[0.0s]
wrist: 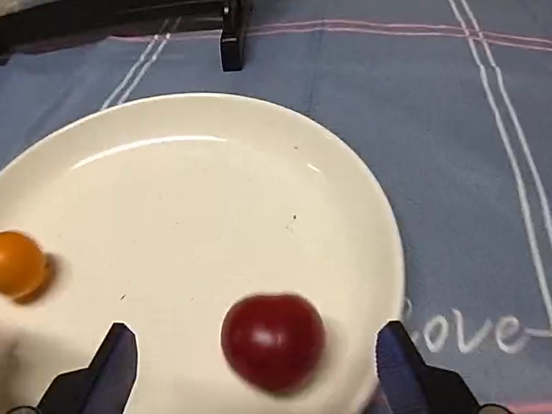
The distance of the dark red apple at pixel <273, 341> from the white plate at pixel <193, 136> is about 16.2 cm.
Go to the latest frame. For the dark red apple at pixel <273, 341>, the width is 4.1 cm.
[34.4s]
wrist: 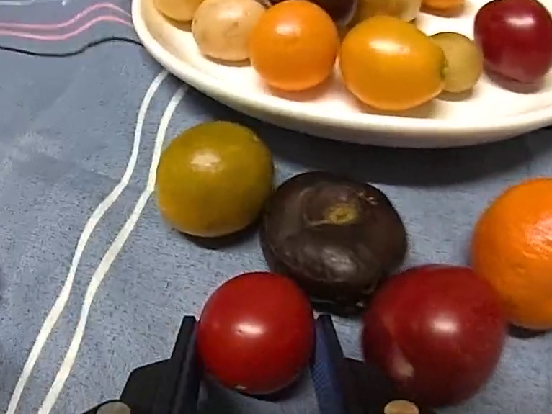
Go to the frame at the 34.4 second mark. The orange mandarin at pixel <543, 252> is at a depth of 9.7 cm.
